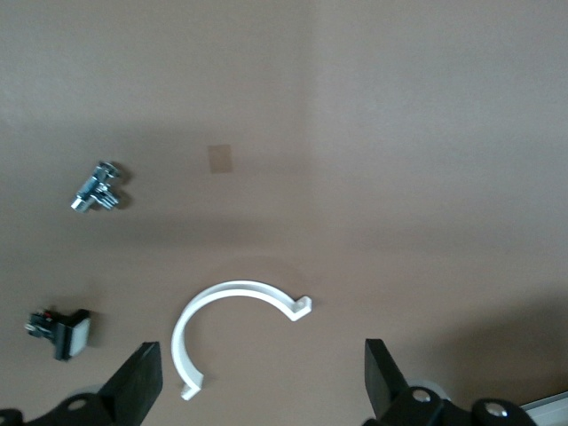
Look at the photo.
camera depth of the point at column 34, row 135 ... 34.6 cm.
depth reading for the point at column 70, row 119 ... 34.3 cm.
the point at column 64, row 246 distance from viewpoint ... 37.9 cm.
3D dist the point at column 276, row 19 to the point at column 380, row 131 ... 15.1 cm.
distance camera to the point at column 330, row 184 ... 37.5 cm.
range to the point at column 276, row 19 ... 32.8 cm.
depth at the point at column 380, row 131 ... 36.2 cm.
the point at column 57, row 218 z distance from camera ... 37.0 cm.
